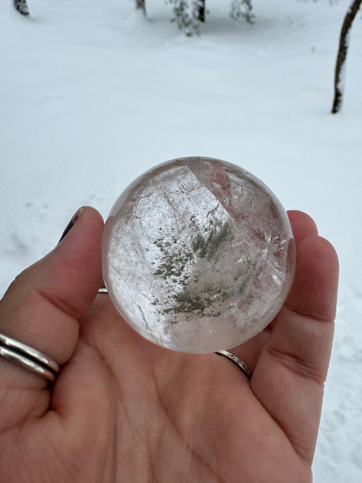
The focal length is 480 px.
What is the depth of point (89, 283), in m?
0.139
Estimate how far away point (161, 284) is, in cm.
11.9
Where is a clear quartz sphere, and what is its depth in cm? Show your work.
Location: (198, 254)
Edges: (160, 165), (235, 344)
Size in the image = sqrt((235 - 160)^2 + (344 - 165)^2) = 194 px
Actual size: about 5.0 cm
Distance = focal length * actual size / size in the image = 480 * 5.0 / 194 = 12.4 cm
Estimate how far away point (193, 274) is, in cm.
11.9
